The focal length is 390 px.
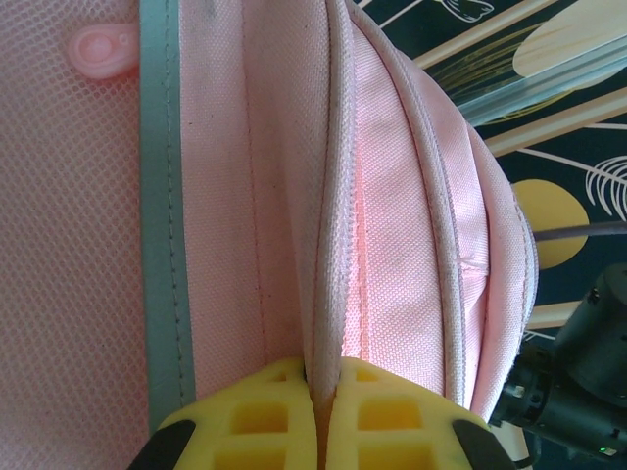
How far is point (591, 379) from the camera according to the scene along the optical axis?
22.7 centimetres

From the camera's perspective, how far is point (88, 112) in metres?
0.108

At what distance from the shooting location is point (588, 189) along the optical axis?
703mm

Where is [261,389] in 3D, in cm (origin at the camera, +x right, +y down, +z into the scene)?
(-1.0, 2.9, 7.4)

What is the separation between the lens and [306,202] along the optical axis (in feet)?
0.304

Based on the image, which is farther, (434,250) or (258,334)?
(434,250)

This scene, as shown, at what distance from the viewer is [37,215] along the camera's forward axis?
0.332 ft

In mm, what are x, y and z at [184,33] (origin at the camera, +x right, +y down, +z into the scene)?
(-39, -62, 117)

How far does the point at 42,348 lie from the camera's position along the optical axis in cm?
9.7

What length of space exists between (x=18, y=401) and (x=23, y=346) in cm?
1.3

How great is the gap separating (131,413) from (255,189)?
68mm

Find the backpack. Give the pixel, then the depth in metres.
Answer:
(393, 246), 0.140 metres

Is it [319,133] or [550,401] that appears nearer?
[319,133]

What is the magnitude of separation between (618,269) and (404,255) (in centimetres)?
16.5

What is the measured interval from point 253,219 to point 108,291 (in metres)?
0.043

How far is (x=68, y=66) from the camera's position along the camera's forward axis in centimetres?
10.8

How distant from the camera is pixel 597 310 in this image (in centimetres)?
21.3

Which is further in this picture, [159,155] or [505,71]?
[505,71]
